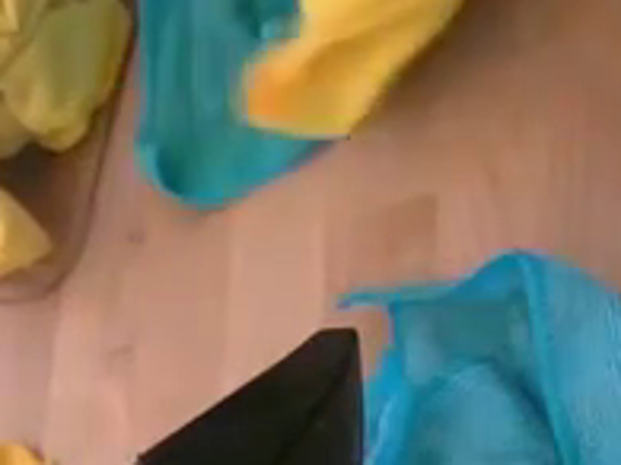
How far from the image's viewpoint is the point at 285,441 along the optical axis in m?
0.078

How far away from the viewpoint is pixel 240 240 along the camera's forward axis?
420 millimetres

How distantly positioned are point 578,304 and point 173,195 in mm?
221

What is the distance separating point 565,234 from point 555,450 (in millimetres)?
84

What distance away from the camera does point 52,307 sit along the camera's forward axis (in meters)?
0.476

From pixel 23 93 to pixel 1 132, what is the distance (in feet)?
0.072

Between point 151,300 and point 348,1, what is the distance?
0.156m

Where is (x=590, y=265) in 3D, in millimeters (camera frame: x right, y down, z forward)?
(90, 11, 322)

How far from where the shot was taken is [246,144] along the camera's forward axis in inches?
17.07

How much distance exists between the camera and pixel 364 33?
36.6cm

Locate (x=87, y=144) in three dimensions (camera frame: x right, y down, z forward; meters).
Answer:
(-0.101, -0.041, 0.499)

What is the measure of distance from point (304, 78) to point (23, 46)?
5.67 inches

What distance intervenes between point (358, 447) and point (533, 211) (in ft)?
0.831

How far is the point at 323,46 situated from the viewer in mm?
368

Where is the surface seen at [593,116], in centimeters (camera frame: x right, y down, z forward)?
(9.6, -3.9, 34.0)

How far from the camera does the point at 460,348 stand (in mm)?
317

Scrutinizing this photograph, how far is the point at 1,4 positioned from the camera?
0.454m

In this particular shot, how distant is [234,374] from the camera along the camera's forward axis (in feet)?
1.302
